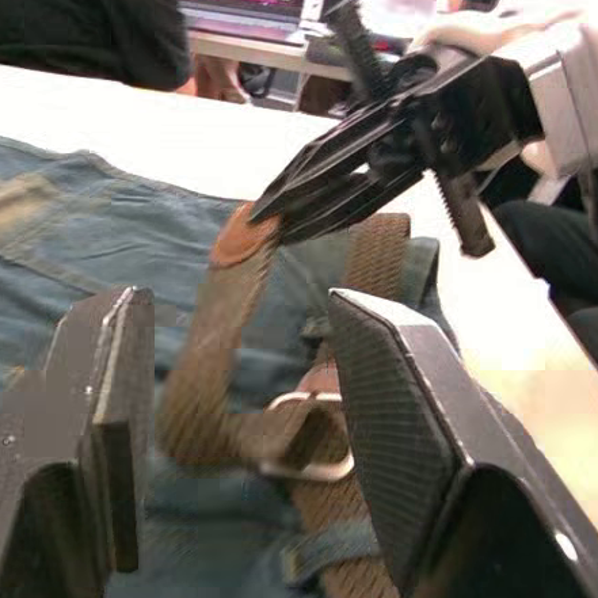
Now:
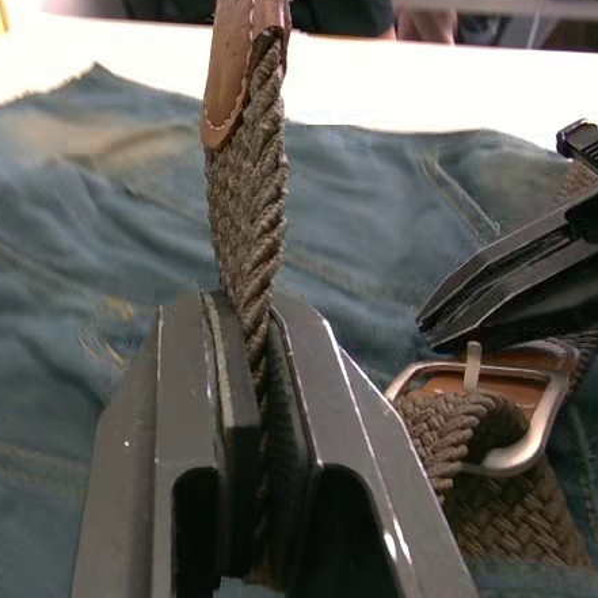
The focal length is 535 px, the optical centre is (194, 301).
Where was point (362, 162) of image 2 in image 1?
[202, 224]
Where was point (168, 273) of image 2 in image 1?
hidden
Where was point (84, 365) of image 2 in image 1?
hidden
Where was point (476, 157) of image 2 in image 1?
hidden
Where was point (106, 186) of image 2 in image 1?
out of view
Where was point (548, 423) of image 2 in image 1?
hidden
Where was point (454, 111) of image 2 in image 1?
[263, 175]
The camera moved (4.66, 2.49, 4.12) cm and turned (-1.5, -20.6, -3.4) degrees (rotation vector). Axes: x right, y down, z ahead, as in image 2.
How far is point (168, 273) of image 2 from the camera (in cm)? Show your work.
Match in image 1: hidden, so can't triangulate
Depth by eye ≈ 25.8 cm
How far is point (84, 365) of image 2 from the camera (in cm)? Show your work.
Match in image 1: hidden, so can't triangulate
Depth by eye ≈ 20.9 cm
